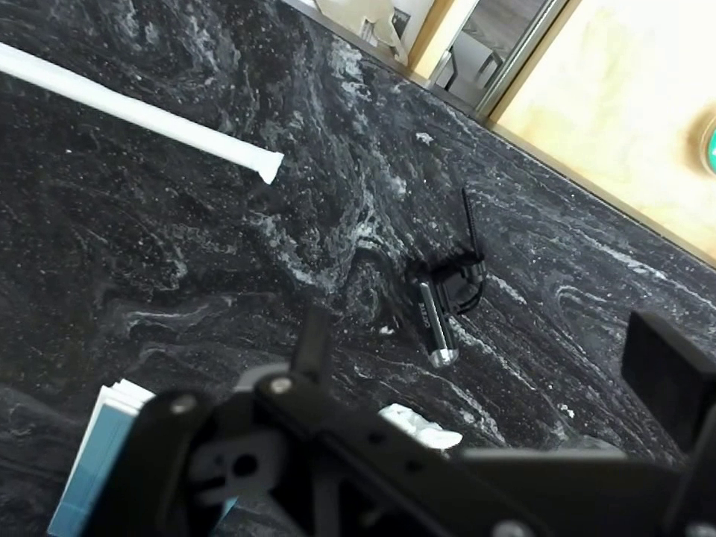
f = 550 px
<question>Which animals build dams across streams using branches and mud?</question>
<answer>Beavers build dams out of branches and mud.</answer>
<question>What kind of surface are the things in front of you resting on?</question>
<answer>A dark, marble-patterned countertop</answer>
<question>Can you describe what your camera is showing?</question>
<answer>My black gripper is above a dark marbled counter holding a white tube, a small black and silver gadget, a crumpled white scrap and a blue and white stack that looks like paper, with a pale wooden surface off to one side.</answer>
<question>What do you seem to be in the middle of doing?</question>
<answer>Reaching over a counter, perhaps to pick something up</answer>
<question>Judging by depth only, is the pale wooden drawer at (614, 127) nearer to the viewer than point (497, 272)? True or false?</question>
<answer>false</answer>
